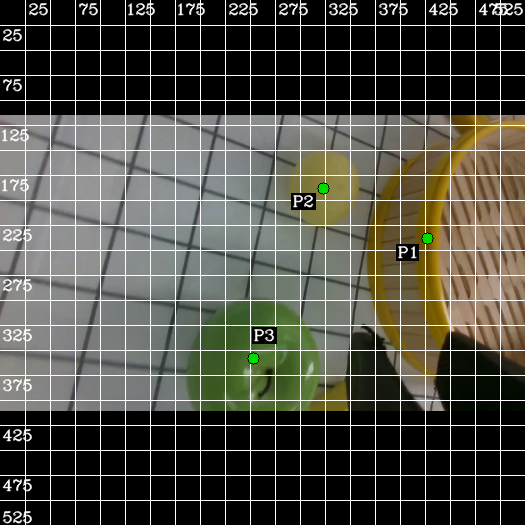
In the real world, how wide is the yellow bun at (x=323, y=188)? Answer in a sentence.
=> A grasp on the yellow bun at (x=323, y=188) requires a jaw opening of about 56 millimetres.
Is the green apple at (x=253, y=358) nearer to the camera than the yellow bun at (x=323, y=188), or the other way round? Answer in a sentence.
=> Checking the yellow bun at (x=323, y=188) against the green apple at (x=253, y=358), the one with less depth is the green apple.
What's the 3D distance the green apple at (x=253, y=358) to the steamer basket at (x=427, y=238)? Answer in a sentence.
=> The segment joining the green apple at (x=253, y=358) and the steamer basket at (x=427, y=238) has a length of 150 millimetres.
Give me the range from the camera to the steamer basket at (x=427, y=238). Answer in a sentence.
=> The steamer basket at (x=427, y=238) has a depth from the camera of 257 millimetres.
